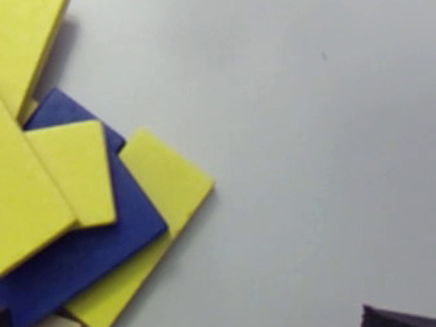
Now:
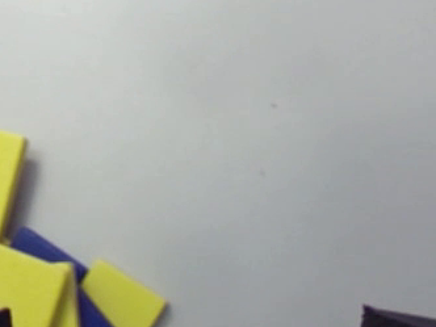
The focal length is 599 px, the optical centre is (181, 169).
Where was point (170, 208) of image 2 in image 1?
[223, 82]
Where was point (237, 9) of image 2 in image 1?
out of view
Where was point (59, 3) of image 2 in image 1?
out of view
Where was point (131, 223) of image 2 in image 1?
[179, 96]
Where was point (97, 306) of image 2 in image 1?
[136, 180]
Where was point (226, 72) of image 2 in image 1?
out of view
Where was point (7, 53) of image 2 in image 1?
out of view
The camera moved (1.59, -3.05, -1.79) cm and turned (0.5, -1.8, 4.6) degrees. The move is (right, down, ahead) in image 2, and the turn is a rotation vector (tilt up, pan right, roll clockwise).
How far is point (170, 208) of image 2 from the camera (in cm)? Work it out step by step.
In image 1: (223, 82)
Lens distortion: small
Corrected for the turn = (223, 82) rotated by (-0.5, 1.8, -4.6) degrees = (235, 83)
Parallax in y = 83 - 208 = -125 px
Pixels from centre = 83 - 169 = -86 px
Depth = (focal length × move down - pixels from centre × move ahead) / parallax = (599 × (-3.05) - (-86) × (-1.79)) / (-125) = (-1826.95 - 153.94) / (-125) = -1980.89 / (-125) = 15.8 cm
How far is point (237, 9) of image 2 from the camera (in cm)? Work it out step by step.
In image 1: out of view, so can't triangulate
Estimated depth ≈ 16.8 cm
